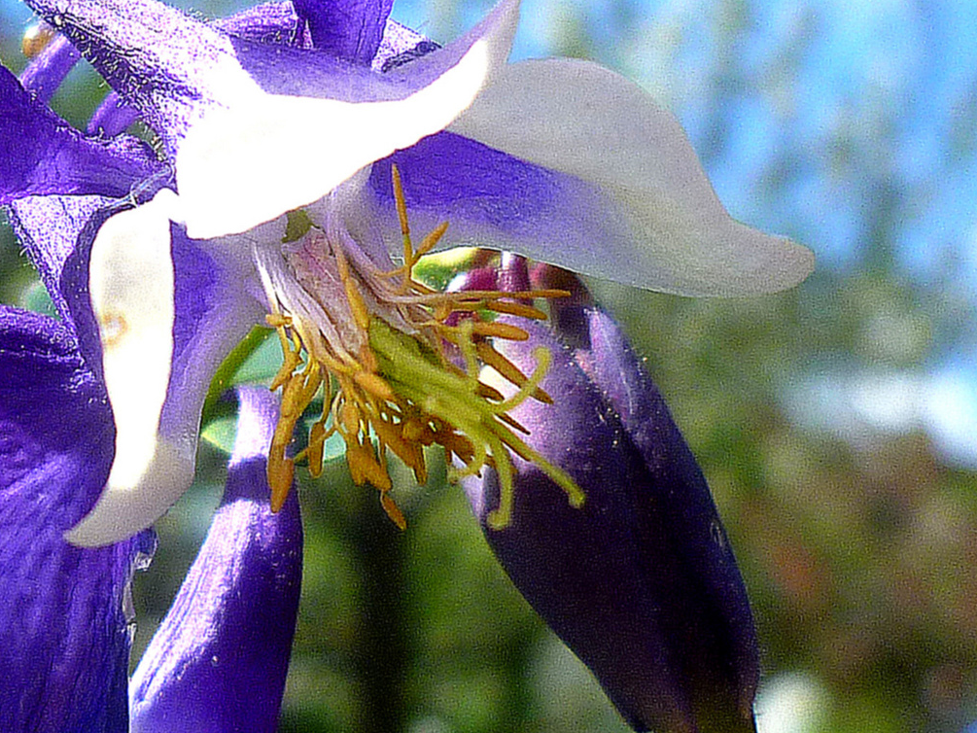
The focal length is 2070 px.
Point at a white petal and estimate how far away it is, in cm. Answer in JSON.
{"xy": [633, 181], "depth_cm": 7.4}
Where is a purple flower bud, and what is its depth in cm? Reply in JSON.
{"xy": [629, 544], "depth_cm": 8.4}
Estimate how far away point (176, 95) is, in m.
0.078
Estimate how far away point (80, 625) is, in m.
0.080
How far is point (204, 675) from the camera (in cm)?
8.8
